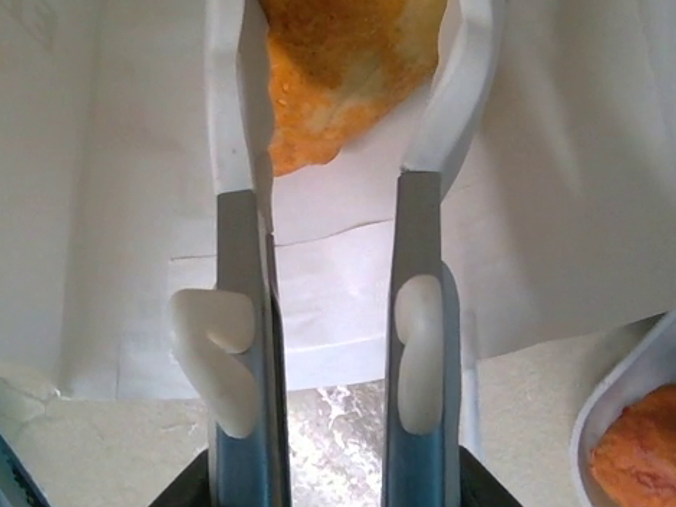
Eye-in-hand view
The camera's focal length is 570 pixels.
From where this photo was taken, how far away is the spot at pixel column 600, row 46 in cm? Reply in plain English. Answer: Measured from the camera, the spot at pixel column 600, row 46 is 20.3 centimeters away.
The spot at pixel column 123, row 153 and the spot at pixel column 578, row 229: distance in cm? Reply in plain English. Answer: Measured in 3D, the distance from the spot at pixel column 123, row 153 to the spot at pixel column 578, row 229 is 19.5 centimeters.
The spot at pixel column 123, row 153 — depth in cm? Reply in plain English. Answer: The distance from the camera to the spot at pixel column 123, row 153 is 25.8 centimeters.
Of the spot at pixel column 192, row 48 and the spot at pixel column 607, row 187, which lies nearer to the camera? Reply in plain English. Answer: Of the spot at pixel column 192, row 48 and the spot at pixel column 607, row 187, nearest the camera position is the spot at pixel column 607, row 187.
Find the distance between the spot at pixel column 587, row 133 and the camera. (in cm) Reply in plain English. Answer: Relative to the camera, the spot at pixel column 587, row 133 sits at a depth of 19.9 centimeters.
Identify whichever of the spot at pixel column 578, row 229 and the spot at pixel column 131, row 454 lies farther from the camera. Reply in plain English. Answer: Comparing the spot at pixel column 578, row 229 with the spot at pixel column 131, row 454, the object at greater depth is the spot at pixel column 131, row 454.
